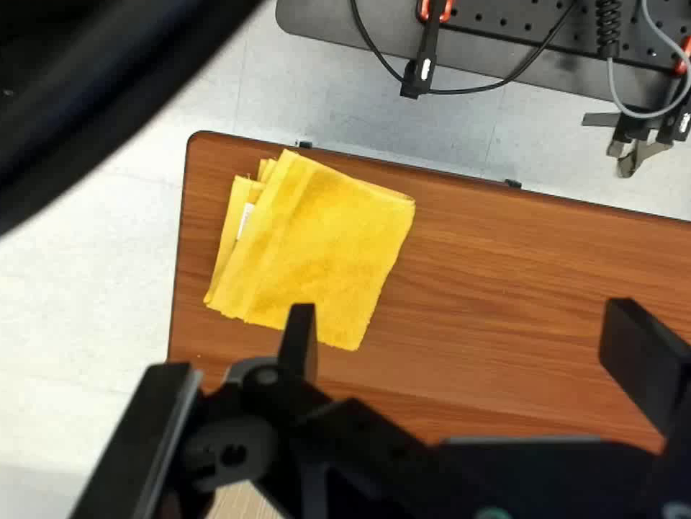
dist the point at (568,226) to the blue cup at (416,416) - Not found
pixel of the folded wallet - No folded wallet visible
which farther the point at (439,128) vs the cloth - The point at (439,128)
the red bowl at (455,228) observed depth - Not in this picture
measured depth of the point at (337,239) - 52 cm
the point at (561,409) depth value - 59 cm
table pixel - (521,281)
